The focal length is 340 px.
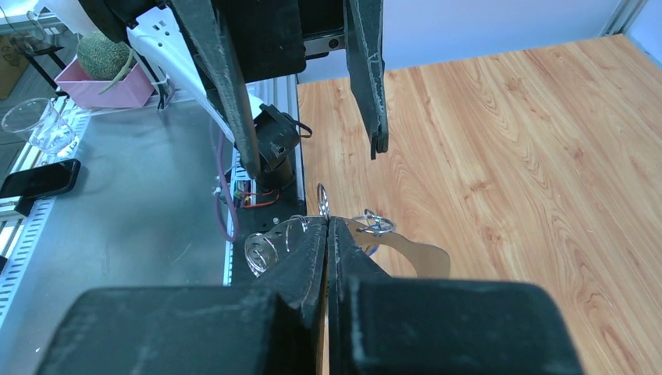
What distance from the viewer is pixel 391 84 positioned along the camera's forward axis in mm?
696

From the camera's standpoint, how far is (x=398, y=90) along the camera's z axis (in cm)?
68.6

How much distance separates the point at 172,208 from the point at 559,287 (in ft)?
1.982

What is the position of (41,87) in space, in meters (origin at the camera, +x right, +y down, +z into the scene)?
(-2.000, -0.683, 2.319)

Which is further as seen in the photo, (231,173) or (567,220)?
(231,173)

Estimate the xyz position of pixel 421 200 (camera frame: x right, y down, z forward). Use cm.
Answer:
(15.0, 2.4, 53.8)

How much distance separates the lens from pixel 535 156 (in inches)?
22.06

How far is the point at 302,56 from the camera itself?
0.191 m

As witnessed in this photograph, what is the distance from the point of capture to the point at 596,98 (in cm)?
61.7

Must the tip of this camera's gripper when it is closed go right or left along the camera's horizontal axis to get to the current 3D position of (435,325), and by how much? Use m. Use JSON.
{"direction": "right", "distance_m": 0.016}

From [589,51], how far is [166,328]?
911 mm

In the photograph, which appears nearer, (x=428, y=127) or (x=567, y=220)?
(x=567, y=220)

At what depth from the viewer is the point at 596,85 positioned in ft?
2.077

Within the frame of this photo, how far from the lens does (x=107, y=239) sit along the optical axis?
560mm

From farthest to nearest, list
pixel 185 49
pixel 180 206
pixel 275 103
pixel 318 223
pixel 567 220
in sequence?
pixel 275 103
pixel 180 206
pixel 567 220
pixel 185 49
pixel 318 223

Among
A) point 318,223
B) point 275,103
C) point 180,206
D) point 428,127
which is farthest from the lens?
point 275,103

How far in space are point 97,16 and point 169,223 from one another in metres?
0.314

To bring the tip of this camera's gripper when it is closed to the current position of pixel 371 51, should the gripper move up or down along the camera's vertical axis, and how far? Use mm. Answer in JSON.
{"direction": "up", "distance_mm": 75}

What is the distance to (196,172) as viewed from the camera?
0.622 metres

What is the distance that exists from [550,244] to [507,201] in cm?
8.5

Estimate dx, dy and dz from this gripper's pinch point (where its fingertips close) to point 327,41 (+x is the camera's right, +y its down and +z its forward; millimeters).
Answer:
(6, -102, 45)

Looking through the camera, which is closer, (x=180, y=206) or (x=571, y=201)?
(x=571, y=201)

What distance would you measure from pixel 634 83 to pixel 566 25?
19.8 centimetres

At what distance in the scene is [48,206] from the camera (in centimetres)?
61.5

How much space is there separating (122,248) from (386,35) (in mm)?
650

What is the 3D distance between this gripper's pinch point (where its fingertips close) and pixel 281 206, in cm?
40.6

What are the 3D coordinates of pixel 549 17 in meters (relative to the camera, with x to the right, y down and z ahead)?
(0.479, -0.362, 0.714)
